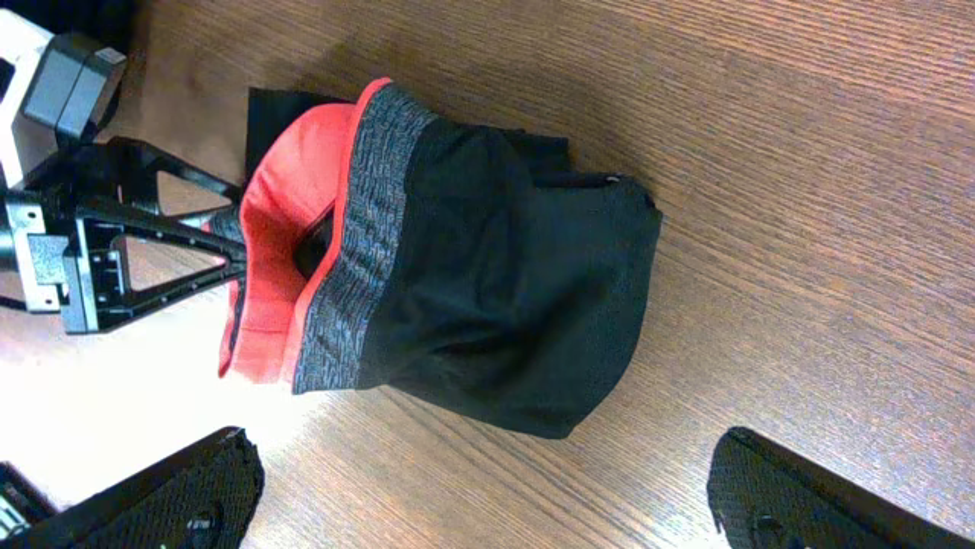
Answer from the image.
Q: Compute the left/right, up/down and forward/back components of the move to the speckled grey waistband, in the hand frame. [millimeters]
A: 45 mm to the left / 38 mm up / 178 mm forward.
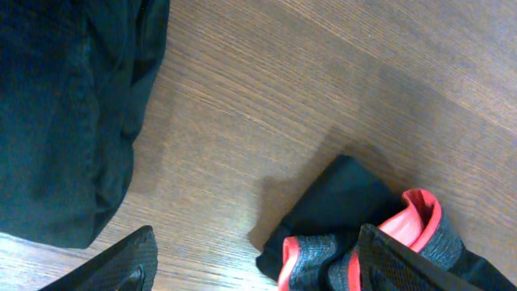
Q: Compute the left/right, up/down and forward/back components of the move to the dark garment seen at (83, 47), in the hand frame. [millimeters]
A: 102 mm to the left / 57 mm up / 90 mm forward.
